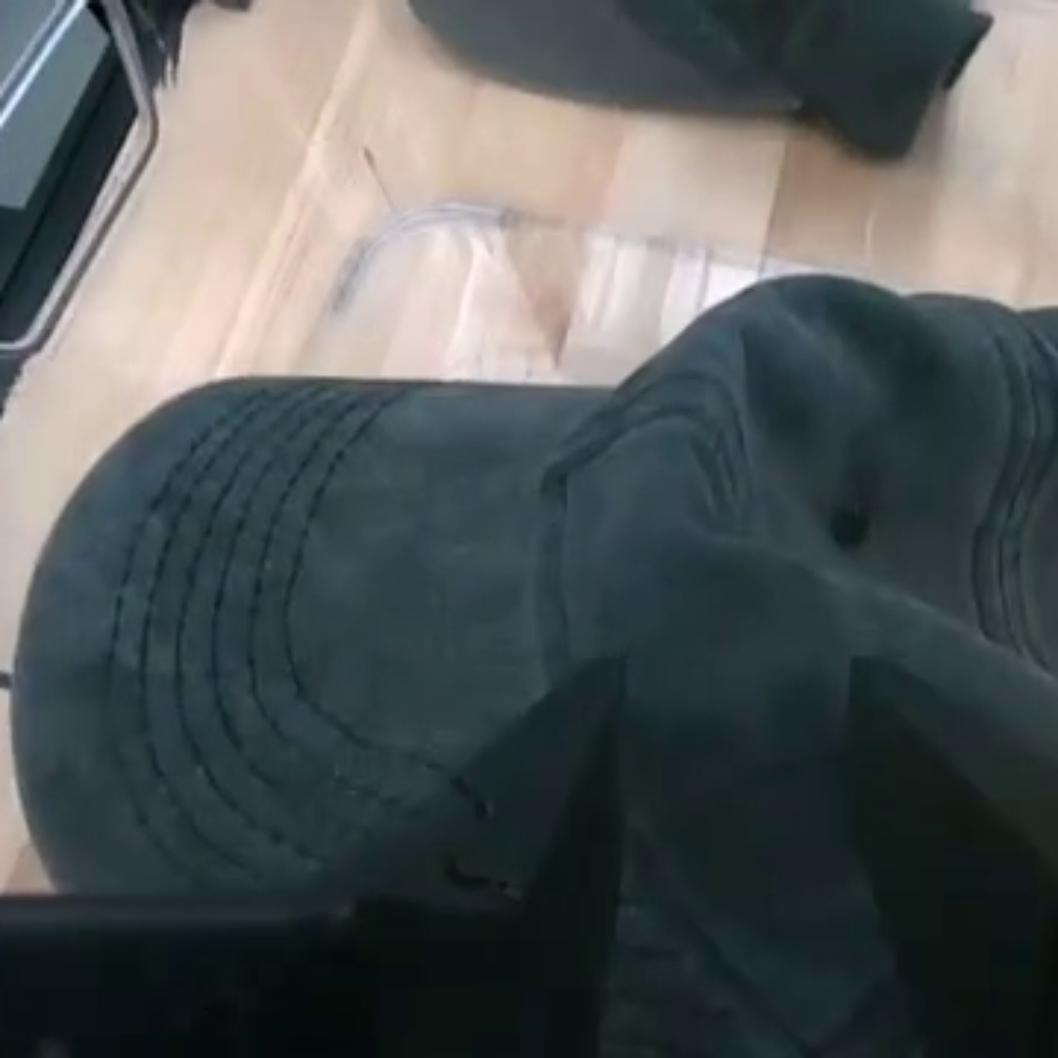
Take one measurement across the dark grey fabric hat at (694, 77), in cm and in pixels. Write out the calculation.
Physical size ~ 13.3 cm
Endpoints: (495, 77), (956, 77)
Apparent size = 956 - 495 = 461 px
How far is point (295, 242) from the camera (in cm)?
26.9
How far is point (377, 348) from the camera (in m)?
0.26
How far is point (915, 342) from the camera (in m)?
0.14
